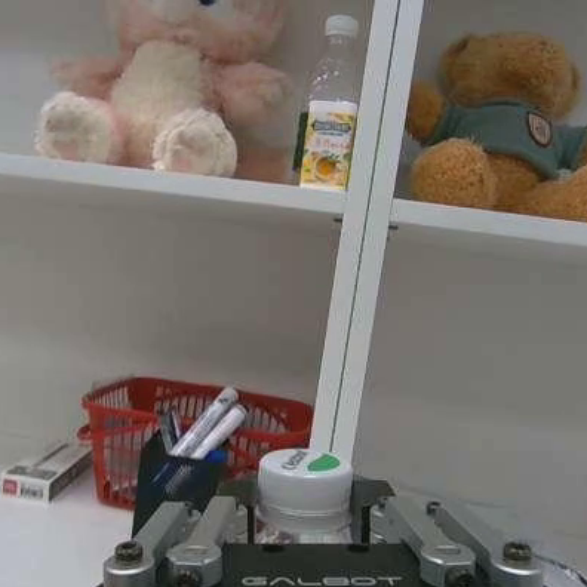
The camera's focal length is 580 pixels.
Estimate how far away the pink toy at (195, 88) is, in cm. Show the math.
True size ≈ 23.0 cm
Edge pixels: (68, 88), (288, 88)
Apparent size = 288 - 68 = 220 px
Distance from the camera = focal length · true size / apparent size = 580 · 23.0 / 220 = 60.6 cm
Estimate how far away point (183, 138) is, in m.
0.510
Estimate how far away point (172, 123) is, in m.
0.514
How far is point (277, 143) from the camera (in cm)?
67.1
